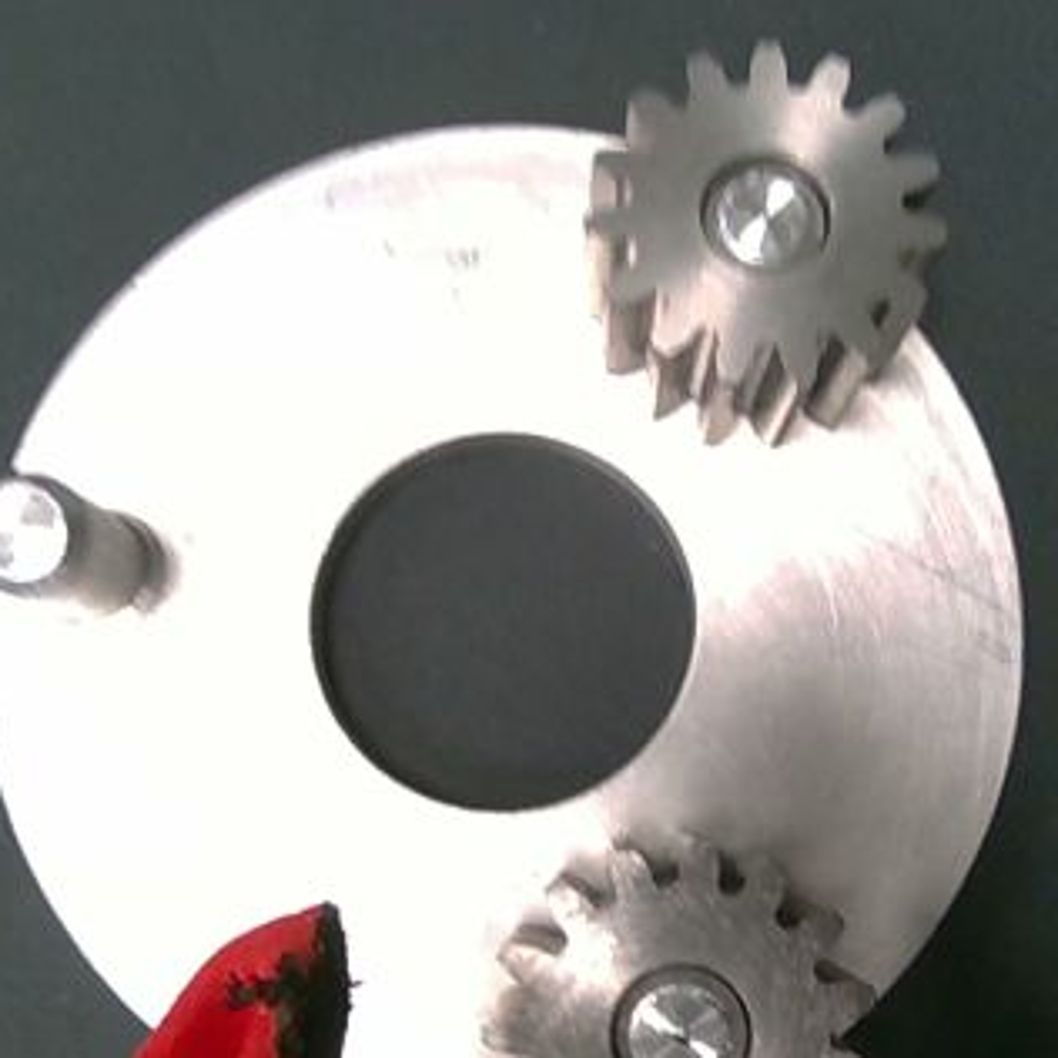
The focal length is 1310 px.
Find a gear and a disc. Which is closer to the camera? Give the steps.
Gear: at (758, 225), depth ≈ 14.6 cm
Disc: at (380, 309), depth ≈ 17.0 cm
Compare the depths: 14.6 < 17.0
Closer: gear
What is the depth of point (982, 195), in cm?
18.2
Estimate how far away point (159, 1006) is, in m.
0.161
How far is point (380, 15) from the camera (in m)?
0.184
